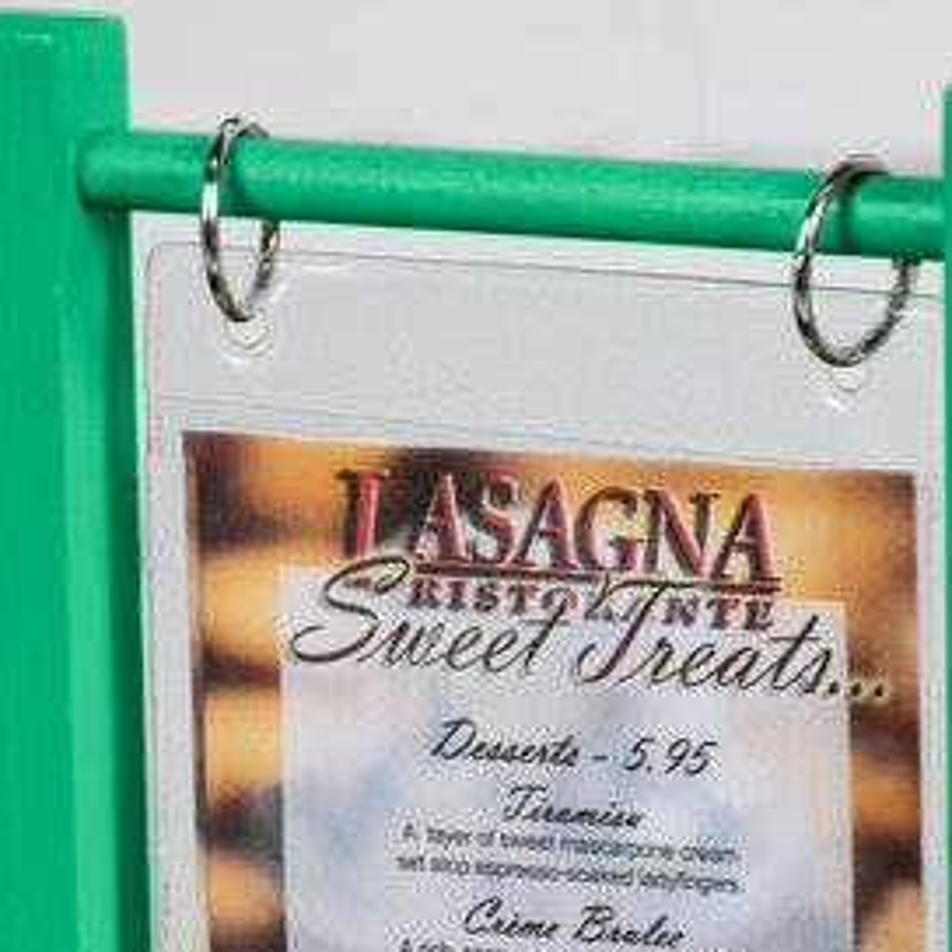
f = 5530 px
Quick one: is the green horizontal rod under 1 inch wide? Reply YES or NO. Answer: YES.
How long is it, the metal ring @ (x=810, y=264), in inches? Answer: Around 1.1 inches long.
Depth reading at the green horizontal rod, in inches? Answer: I'd estimate 30.0 inches.
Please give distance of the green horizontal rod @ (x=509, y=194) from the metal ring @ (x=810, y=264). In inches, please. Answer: The distance is about 2.0 inches.
